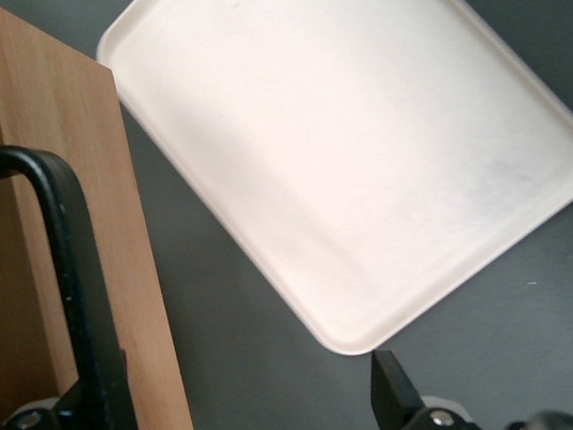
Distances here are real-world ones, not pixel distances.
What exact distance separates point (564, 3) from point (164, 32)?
0.337 metres

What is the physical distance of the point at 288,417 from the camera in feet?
1.266

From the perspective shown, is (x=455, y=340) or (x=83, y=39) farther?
(x=83, y=39)

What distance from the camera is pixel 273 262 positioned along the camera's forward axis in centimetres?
38.0

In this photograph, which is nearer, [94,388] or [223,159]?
[94,388]

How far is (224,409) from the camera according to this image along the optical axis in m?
0.396

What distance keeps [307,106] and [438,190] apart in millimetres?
134

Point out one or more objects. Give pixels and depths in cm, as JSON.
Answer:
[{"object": "tray", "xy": [353, 151], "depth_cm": 36.4}, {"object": "handle", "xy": [73, 270], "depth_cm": 11.0}]

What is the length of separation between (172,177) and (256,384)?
213 millimetres

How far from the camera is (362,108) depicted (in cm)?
36.1

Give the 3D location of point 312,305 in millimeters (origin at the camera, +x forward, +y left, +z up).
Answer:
(376, -23, -82)

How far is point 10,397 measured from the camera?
0.120m

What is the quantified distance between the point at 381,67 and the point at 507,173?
13.6 cm

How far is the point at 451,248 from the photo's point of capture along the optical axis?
35.5 cm

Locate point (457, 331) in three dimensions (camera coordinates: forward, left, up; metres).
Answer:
(0.356, -0.146, -0.100)

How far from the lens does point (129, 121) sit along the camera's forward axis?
1.299 feet

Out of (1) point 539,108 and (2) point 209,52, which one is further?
(2) point 209,52

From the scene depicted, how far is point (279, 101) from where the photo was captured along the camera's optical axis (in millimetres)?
372
